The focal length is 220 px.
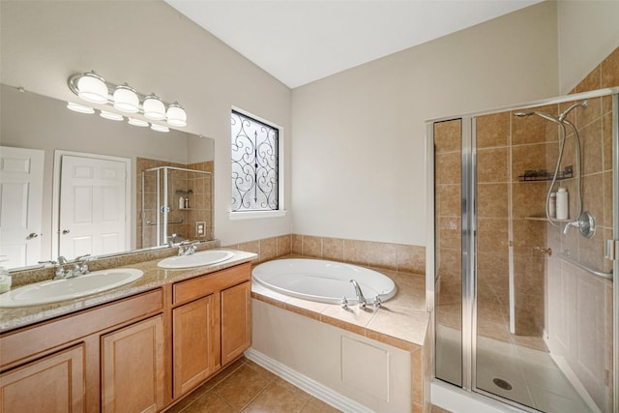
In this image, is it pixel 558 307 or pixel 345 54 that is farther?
pixel 345 54

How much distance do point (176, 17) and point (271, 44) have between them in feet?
2.62

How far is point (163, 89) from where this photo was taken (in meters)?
1.68

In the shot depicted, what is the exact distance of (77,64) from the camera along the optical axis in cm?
130

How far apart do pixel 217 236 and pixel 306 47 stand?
80.8 inches

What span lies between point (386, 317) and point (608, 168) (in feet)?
4.73

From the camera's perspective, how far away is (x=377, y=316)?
140cm

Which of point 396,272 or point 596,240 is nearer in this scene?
point 596,240

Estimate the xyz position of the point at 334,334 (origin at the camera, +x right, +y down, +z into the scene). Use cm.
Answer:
(16, 83, 140)

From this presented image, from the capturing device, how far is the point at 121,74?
1.46 meters

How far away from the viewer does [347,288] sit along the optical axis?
2.29 m

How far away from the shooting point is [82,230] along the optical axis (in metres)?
1.30

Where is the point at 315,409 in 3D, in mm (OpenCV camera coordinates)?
(40, 1290, 1370)

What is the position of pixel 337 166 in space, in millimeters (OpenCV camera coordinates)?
(326, -470, 2555)

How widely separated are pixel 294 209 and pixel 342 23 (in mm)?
2003

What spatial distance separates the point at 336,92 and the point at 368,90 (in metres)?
0.40

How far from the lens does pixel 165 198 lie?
1730 millimetres

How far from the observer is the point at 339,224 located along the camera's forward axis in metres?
2.57

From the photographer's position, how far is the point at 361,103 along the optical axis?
2.40 metres

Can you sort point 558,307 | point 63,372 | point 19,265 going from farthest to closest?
point 558,307 → point 19,265 → point 63,372

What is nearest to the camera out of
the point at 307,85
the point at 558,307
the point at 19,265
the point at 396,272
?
the point at 19,265

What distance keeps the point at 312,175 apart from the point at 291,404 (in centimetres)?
217

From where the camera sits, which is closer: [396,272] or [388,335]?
[388,335]
